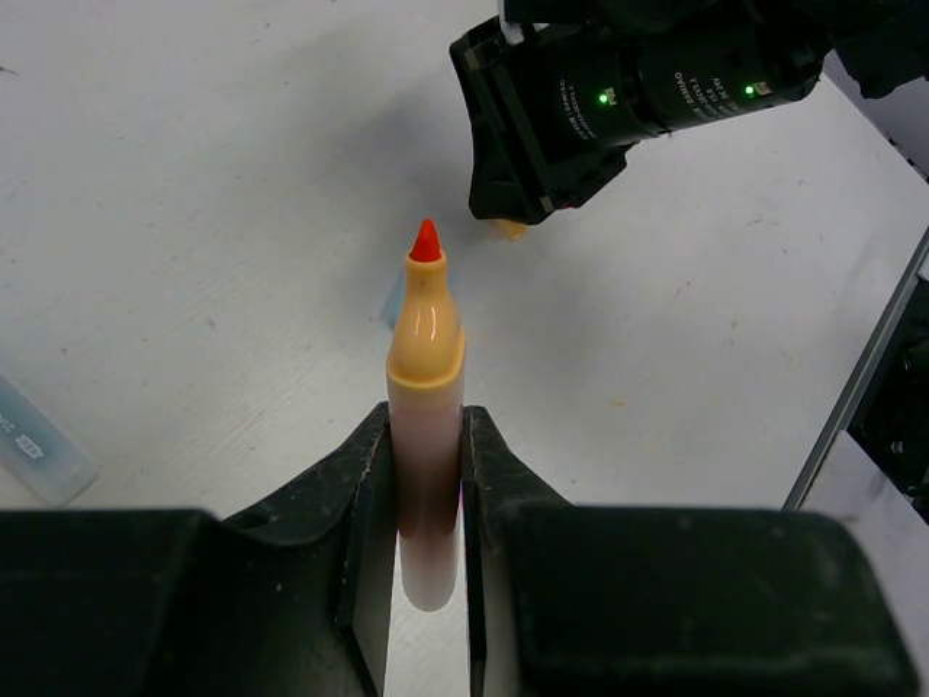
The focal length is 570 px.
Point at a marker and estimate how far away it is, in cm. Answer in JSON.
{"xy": [427, 349], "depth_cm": 10.2}
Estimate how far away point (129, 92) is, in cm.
32.9
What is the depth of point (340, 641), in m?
0.078
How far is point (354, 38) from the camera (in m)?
0.392
